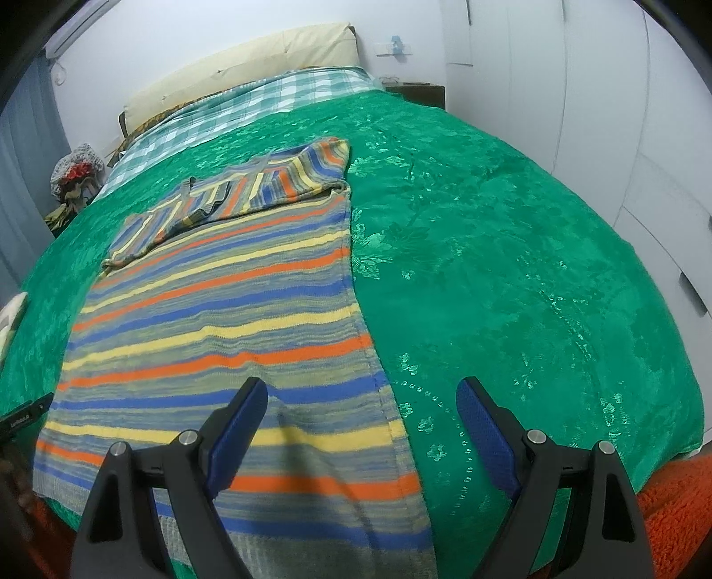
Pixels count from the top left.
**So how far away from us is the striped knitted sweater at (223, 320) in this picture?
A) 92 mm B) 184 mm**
B) 184 mm

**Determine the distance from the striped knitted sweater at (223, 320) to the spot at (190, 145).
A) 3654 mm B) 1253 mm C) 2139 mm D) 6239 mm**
B) 1253 mm

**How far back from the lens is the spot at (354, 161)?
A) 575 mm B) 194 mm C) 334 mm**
C) 334 mm

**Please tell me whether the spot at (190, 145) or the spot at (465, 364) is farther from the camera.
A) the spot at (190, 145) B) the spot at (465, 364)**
A) the spot at (190, 145)

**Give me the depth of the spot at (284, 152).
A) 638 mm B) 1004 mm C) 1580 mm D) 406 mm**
D) 406 mm

